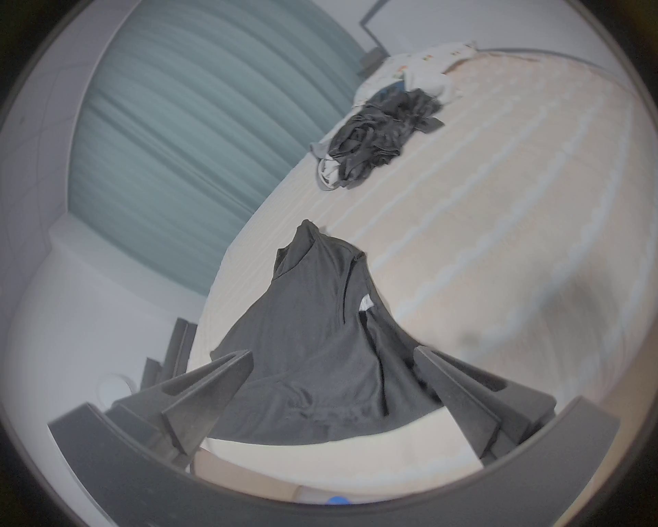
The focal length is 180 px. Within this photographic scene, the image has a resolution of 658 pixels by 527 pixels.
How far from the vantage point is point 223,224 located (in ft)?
5.540

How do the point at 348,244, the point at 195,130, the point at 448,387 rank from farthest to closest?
1. the point at 195,130
2. the point at 348,244
3. the point at 448,387

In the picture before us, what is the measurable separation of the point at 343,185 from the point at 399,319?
311mm

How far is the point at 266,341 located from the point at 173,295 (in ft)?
8.268

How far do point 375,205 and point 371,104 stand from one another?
0.971 feet

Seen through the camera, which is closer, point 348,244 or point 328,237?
point 348,244

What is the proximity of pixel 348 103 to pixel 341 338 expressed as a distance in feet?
5.742

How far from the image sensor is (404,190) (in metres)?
0.265

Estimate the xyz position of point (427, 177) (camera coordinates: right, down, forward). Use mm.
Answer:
(156, -135, 240)

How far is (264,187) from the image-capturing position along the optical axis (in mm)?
1535

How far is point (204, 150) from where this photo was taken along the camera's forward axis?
1.208 metres

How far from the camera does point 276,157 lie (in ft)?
4.552

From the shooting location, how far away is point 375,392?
0.490 feet

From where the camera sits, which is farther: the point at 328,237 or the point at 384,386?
the point at 328,237

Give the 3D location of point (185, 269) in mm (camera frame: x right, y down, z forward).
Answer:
(-1825, 68, 1896)

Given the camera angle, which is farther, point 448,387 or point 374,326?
point 374,326

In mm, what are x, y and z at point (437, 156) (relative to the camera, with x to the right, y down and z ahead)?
(182, -179, 242)

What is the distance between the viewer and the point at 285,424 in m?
0.202

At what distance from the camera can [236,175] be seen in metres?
1.421

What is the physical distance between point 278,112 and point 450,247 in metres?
1.654

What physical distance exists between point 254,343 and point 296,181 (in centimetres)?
78.5

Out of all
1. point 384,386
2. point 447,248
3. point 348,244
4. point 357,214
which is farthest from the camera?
point 357,214

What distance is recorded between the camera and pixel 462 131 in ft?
0.721
